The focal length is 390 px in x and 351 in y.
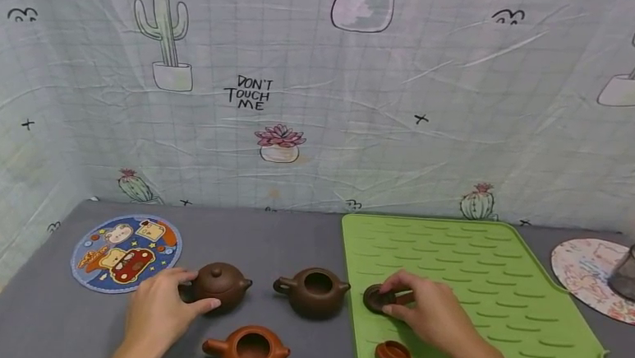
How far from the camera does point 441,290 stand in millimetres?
506

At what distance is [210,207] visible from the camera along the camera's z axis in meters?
0.746

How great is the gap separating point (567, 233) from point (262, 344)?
59.2 cm

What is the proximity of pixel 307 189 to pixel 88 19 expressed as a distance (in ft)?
1.495

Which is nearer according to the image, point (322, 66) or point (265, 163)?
point (322, 66)

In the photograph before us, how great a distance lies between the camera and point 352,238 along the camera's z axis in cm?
68.1

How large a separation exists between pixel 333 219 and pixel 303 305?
0.843 feet

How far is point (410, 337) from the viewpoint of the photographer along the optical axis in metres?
0.541

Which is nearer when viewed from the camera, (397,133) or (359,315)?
(359,315)

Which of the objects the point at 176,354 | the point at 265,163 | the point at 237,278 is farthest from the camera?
the point at 265,163

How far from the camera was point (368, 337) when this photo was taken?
20.94 inches

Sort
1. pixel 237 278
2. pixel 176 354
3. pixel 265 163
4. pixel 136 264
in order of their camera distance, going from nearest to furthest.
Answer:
pixel 176 354 < pixel 237 278 < pixel 136 264 < pixel 265 163

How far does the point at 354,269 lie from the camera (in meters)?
0.630

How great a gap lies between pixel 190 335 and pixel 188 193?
1.019 feet

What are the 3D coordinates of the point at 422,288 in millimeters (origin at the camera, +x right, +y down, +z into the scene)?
(128, 151, 504)

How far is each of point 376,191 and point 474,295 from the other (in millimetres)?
238

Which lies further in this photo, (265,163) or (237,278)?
(265,163)

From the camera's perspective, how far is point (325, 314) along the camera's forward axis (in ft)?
1.783

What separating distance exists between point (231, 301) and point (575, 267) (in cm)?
55.3

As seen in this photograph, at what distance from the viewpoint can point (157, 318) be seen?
0.408m

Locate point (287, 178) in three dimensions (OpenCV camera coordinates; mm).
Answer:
(-56, -1, 701)

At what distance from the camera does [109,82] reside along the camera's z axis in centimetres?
54.6

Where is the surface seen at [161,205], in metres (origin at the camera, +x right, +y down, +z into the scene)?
(-0.316, 0.059, 0.741)
